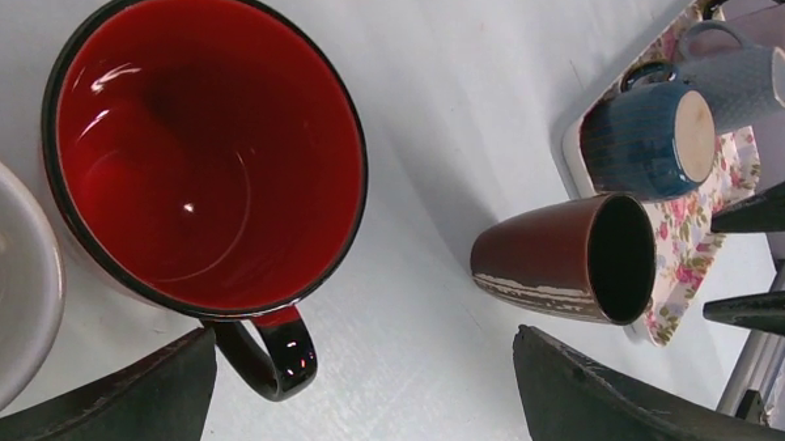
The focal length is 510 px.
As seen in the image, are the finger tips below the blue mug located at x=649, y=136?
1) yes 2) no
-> 1
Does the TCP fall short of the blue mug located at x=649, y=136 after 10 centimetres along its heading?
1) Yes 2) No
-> 1
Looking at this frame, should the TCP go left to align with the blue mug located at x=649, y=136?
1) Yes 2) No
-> 2
